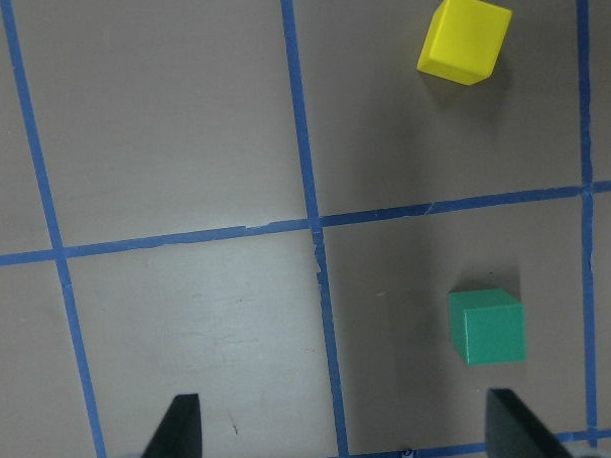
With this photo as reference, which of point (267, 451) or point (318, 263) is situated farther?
point (267, 451)

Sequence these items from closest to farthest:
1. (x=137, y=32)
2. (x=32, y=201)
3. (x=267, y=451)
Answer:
1. (x=137, y=32)
2. (x=32, y=201)
3. (x=267, y=451)

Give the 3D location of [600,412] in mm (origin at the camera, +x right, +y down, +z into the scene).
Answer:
(283, 176, 444)

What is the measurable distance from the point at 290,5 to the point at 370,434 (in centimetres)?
40.0

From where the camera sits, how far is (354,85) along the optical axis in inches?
15.83

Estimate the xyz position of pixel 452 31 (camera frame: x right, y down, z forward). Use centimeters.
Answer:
(10.9, -14.7, 34.7)

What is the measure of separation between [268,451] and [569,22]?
47.5 centimetres

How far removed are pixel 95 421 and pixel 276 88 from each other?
0.366 meters

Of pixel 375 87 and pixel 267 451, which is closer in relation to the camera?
pixel 375 87

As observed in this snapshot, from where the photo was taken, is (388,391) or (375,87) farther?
(388,391)

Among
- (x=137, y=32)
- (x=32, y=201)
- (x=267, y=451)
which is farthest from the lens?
(x=267, y=451)

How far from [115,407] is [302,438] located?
187 millimetres

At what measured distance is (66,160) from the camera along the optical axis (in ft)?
1.374

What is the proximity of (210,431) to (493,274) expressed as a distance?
310 mm

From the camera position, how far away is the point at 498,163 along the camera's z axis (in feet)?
1.343

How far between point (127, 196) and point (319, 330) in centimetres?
21.5

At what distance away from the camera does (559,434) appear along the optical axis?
449 millimetres

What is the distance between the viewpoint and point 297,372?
446mm

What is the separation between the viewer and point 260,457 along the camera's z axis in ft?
1.514

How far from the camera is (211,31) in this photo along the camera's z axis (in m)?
0.398

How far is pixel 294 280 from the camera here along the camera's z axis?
0.431 m

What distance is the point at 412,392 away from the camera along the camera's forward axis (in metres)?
0.446

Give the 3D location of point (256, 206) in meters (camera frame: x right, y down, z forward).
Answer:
(-0.044, -0.020, 0.421)
